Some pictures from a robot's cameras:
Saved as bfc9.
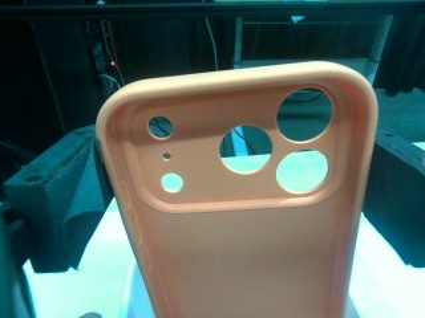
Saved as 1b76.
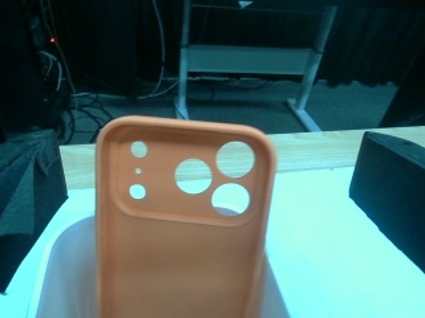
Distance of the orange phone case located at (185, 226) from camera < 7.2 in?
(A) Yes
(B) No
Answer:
A
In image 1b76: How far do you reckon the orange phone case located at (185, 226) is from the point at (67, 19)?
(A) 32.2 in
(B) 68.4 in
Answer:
B
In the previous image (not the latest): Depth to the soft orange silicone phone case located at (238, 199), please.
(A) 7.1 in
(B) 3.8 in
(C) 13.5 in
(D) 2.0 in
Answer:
B
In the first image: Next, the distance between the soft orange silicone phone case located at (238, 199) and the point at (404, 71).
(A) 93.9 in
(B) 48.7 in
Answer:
A
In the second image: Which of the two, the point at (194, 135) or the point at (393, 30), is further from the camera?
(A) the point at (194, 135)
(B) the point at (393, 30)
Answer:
B
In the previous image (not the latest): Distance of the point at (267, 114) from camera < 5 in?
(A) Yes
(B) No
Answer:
A
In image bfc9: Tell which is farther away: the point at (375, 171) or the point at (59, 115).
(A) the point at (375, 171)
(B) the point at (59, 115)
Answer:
B
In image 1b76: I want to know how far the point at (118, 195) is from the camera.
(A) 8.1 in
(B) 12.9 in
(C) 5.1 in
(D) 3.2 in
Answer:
C
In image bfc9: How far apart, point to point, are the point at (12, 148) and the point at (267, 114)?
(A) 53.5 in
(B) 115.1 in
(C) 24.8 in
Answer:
A
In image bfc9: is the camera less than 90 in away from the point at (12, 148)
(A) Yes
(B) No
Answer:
A
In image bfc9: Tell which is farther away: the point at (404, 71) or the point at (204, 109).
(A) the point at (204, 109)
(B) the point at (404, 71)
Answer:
B
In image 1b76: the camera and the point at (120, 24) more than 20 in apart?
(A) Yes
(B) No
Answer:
A
